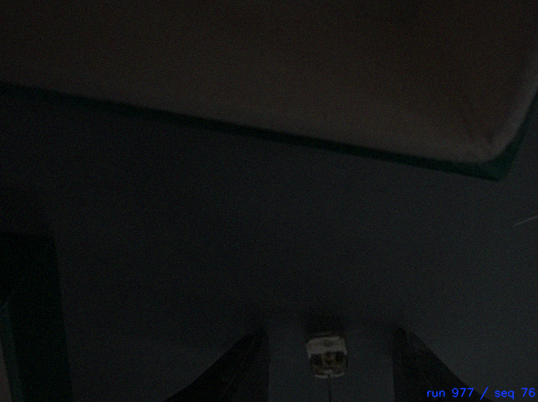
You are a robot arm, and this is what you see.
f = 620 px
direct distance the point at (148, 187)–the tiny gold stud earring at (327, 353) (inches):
2
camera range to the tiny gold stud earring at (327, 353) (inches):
6
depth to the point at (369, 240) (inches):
5
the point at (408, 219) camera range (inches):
5
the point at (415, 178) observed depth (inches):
5
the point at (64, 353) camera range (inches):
6
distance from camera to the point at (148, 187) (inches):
5
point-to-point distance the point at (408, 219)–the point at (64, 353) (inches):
3
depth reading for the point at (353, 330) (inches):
6
